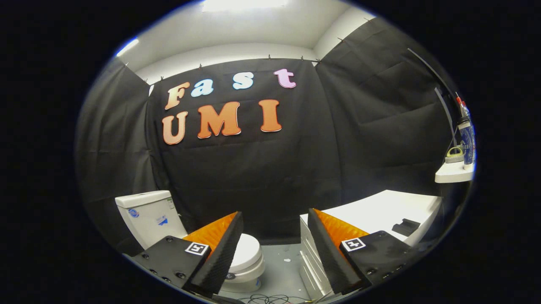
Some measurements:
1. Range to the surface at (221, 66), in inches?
47.3 in
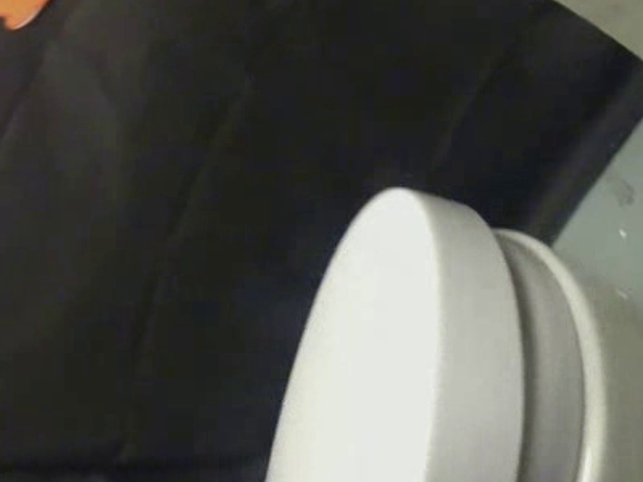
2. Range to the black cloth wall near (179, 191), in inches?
41.7 in
